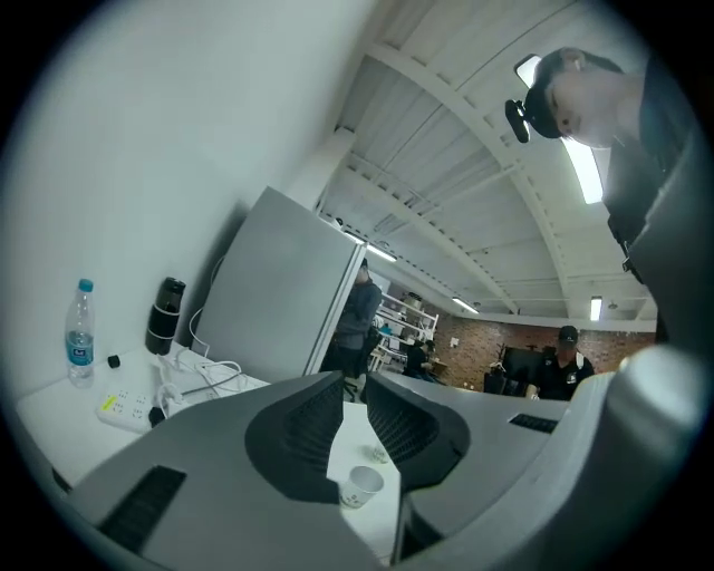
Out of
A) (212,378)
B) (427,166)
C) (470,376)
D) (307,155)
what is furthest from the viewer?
(470,376)

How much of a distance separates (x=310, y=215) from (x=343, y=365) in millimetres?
1249

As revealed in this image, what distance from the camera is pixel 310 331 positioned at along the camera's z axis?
28.91 inches

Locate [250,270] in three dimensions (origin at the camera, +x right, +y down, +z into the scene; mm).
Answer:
(-424, -59, 605)

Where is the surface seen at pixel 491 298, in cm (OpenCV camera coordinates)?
(337.2, 32.7, 362.6)

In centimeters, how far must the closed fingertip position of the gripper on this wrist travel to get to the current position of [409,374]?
326.9

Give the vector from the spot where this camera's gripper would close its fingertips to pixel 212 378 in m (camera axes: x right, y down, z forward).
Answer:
(-0.479, 0.250, 0.299)

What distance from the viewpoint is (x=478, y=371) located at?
370.8 cm

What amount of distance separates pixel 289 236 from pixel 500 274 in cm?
388.7

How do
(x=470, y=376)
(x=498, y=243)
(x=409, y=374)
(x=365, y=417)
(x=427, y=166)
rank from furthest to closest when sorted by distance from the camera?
(x=470, y=376) > (x=409, y=374) > (x=498, y=243) > (x=427, y=166) > (x=365, y=417)

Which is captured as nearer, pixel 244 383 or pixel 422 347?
pixel 244 383

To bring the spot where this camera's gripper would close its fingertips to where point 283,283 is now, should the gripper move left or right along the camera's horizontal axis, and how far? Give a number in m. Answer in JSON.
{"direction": "left", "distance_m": 0.315}

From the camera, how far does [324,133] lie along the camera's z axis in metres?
1.206

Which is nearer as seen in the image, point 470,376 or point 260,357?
point 260,357

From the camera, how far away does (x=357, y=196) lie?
2.618 meters

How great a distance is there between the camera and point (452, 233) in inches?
99.05

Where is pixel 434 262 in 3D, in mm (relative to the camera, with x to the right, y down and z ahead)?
(1713, -509, 3574)

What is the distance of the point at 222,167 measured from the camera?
41.9cm

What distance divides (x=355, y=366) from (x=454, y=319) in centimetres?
449.7

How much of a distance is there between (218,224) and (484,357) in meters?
5.536

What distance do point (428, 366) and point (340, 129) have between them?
12.401ft

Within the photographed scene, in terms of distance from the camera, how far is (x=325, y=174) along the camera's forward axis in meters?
1.381

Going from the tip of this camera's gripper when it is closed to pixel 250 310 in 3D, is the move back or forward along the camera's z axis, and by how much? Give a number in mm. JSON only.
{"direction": "forward", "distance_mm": 498}

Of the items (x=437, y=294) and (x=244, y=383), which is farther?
(x=437, y=294)

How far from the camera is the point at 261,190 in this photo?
2.626 ft

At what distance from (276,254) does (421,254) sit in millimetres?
3379

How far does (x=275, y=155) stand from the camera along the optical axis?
0.719 meters
